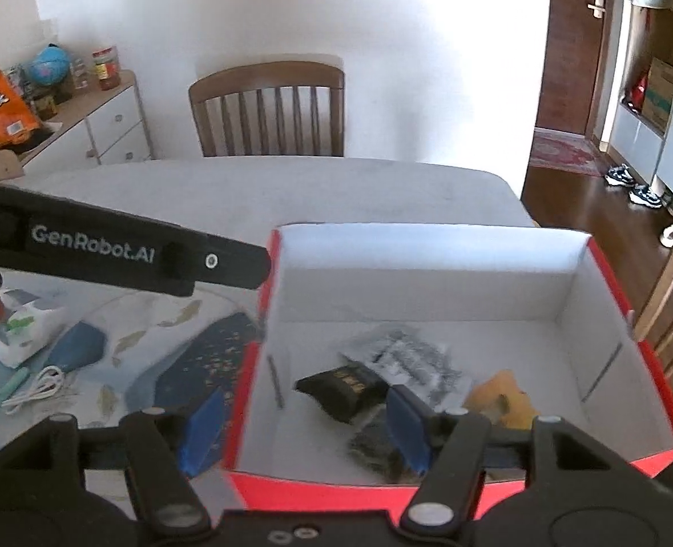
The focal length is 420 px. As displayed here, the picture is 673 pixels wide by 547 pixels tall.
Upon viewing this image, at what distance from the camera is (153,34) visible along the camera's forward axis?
3.634 feet

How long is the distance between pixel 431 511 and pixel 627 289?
1.96 metres

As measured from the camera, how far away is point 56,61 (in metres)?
1.04

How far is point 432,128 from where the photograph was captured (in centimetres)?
127.3

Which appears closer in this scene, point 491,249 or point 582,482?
point 582,482

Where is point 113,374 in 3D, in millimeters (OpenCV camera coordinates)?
(-214, 96, 360)

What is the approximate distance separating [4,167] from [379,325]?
91.7 cm

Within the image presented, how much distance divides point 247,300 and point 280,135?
96.1 cm

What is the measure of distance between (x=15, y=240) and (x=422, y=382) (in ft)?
1.01

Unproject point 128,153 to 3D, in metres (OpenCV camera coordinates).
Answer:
(-0.665, -0.397, 1.216)

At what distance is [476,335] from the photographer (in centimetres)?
38.7

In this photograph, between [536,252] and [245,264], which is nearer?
[245,264]

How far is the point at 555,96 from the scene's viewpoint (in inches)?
101.37

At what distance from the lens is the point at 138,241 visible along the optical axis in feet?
0.34

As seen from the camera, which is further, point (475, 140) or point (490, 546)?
point (475, 140)

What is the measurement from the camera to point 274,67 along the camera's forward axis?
1.11 metres

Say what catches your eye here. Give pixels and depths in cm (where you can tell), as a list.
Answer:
- patterned mat (202, 355): 37.9 cm
- white cable (43, 386)
- green pen (0, 398): 32.6 cm
- dark crumpled wrapper (374, 446): 28.9 cm
- silver printed packet (402, 355): 34.9 cm
- sideboard (88, 127): 99.1 cm

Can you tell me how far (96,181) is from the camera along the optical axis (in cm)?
67.2
